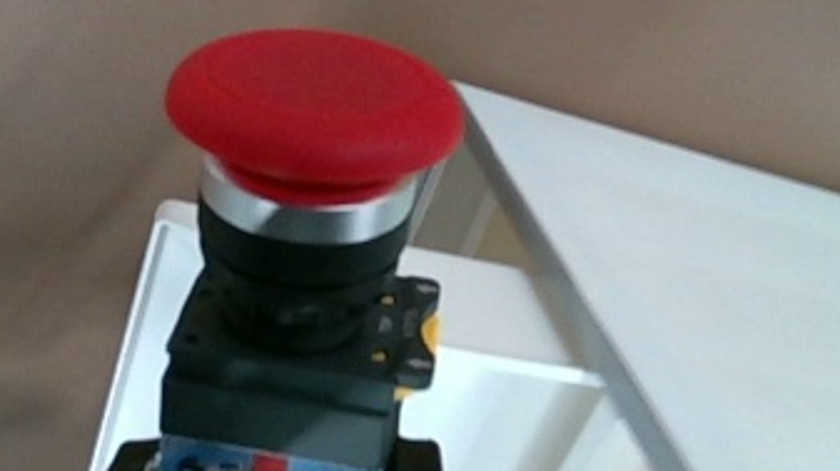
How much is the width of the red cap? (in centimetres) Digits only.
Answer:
3.8
